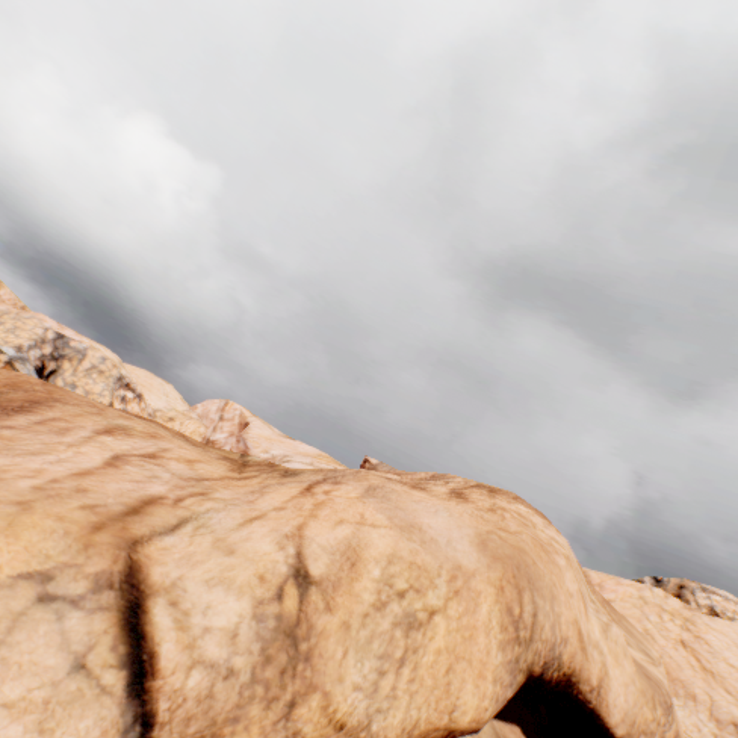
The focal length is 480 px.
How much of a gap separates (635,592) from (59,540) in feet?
112

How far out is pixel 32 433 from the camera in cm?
517

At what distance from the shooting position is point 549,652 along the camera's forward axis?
5658mm

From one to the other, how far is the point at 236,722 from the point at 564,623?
457 cm

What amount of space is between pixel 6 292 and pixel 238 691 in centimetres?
4234

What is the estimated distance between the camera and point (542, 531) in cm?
740

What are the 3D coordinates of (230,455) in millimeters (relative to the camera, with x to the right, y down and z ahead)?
(-2656, 1726, 9088)

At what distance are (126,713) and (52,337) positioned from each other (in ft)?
121

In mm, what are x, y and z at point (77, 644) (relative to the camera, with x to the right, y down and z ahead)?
(-2011, 1921, 3134)

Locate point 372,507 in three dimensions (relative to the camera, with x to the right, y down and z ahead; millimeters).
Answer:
(43, 1777, 5943)

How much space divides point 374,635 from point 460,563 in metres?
1.55

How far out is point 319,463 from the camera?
1713 inches

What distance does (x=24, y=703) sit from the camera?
109 inches

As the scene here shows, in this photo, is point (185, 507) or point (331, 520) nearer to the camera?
point (185, 507)

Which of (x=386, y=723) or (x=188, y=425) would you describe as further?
(x=188, y=425)

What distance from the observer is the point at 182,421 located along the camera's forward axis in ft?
167

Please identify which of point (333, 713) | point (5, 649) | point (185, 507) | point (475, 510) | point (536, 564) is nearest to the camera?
point (5, 649)

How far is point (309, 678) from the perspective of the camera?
3.78 metres

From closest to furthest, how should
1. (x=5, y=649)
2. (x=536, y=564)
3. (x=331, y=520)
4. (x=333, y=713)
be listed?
1. (x=5, y=649)
2. (x=333, y=713)
3. (x=331, y=520)
4. (x=536, y=564)

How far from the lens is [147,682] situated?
319cm

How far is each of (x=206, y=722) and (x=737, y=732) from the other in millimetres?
27305

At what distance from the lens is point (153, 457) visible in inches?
236

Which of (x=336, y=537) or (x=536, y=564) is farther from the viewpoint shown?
(x=536, y=564)
